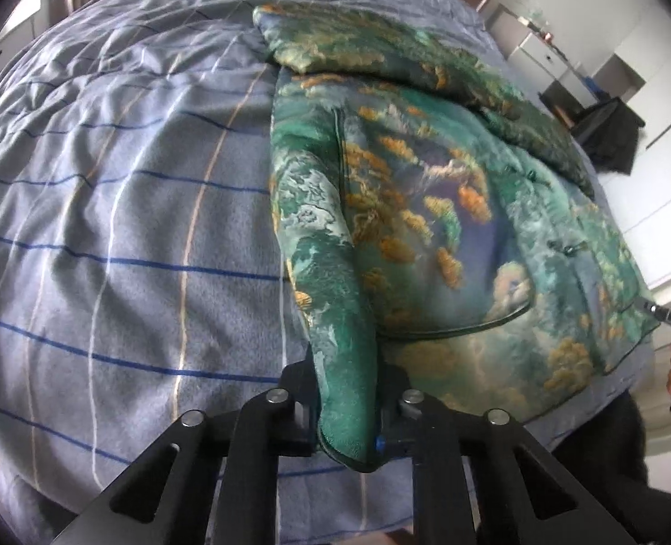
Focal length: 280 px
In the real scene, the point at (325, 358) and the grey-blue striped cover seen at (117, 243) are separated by 11 cm, point to point.
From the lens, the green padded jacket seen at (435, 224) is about 14 cm away.
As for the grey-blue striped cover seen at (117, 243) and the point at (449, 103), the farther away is the point at (449, 103).
